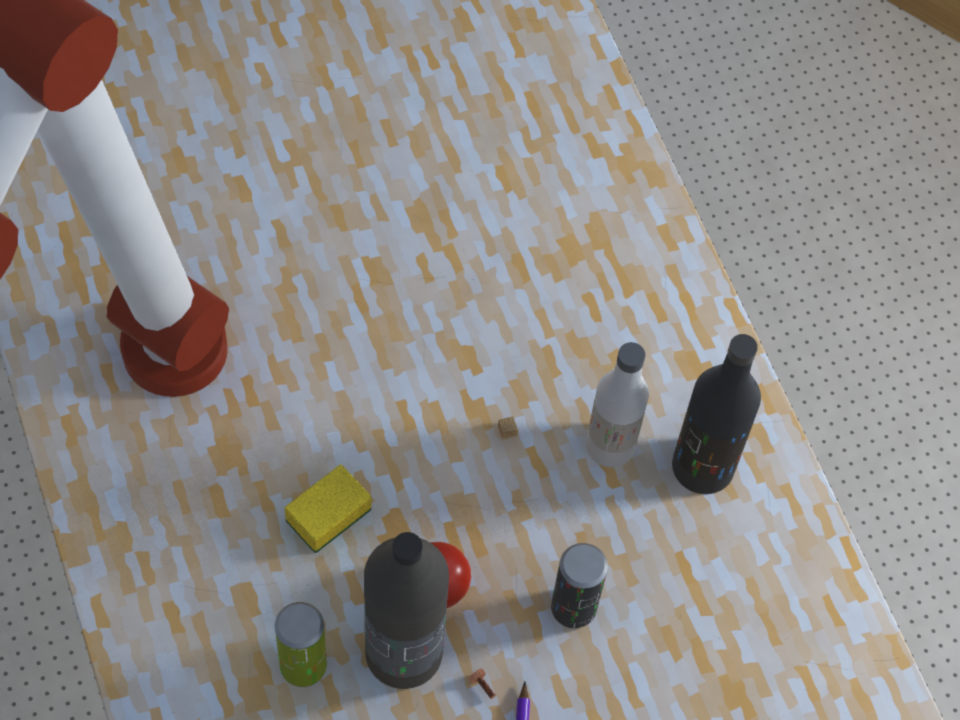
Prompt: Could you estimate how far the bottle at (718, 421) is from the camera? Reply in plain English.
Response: The estimated depth of the bottle at (718, 421) from the camera is 7.3 feet.

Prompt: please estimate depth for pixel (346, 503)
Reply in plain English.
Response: The estimated depth of pixel (346, 503) from the camera is 7.6 feet.

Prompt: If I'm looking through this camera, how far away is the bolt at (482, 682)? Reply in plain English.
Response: The bolt at (482, 682) appears at a camera distance of 7.4 feet.

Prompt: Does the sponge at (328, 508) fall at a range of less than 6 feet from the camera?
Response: No

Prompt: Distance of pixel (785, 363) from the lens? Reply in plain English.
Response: Measured from the camera, pixel (785, 363) is 11.5 feet away.

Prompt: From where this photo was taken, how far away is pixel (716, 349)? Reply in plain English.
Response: Relative to the camera, pixel (716, 349) sits at a depth of 8.2 feet.

